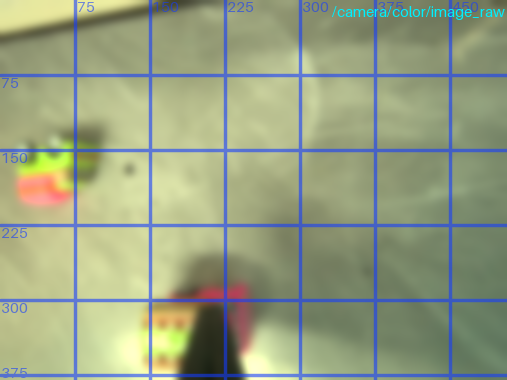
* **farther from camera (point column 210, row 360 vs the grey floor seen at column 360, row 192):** The grey floor seen at column 360, row 192
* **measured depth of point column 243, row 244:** 14 centimetres
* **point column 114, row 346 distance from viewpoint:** 14 centimetres
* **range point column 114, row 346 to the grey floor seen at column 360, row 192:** 17 centimetres
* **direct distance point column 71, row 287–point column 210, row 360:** 14 centimetres
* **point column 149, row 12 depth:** 16 centimetres
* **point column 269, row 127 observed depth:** 15 centimetres
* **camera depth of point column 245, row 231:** 14 centimetres
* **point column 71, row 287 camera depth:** 15 centimetres
